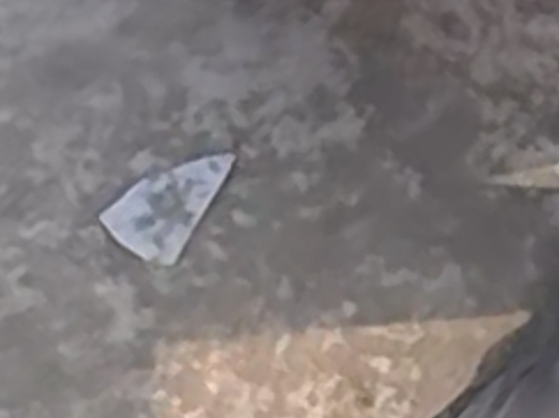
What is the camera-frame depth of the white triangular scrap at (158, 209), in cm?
68.0
